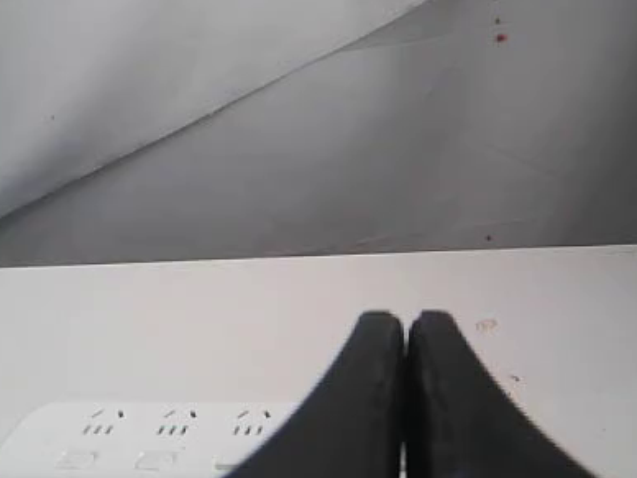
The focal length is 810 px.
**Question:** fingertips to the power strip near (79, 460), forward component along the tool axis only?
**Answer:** Around 9.6in

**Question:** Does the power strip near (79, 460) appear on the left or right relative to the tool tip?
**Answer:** Left

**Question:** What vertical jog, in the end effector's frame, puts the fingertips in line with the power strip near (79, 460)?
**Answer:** Down by 8.1in

